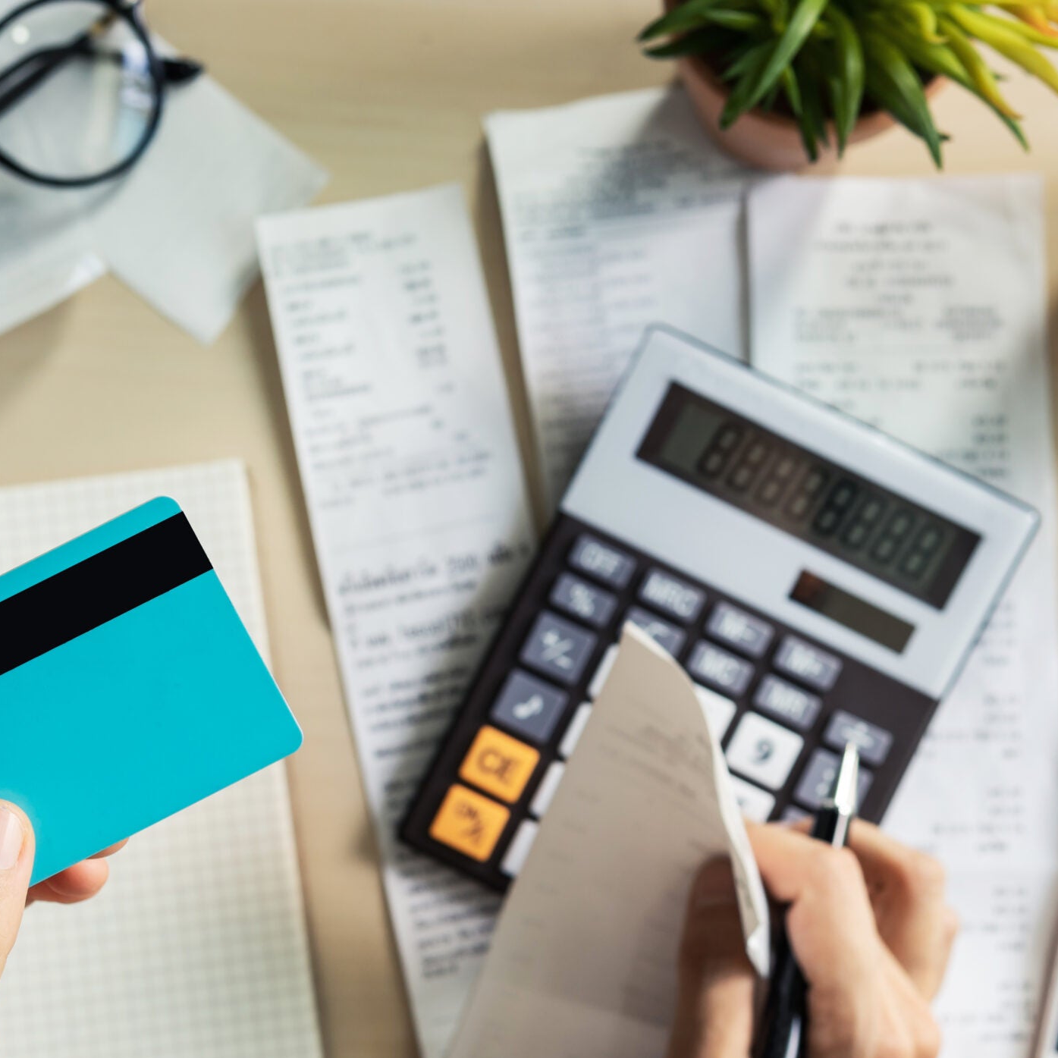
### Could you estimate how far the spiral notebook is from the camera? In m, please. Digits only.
0.40

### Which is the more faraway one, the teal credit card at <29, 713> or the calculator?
calculator

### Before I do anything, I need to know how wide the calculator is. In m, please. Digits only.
0.12

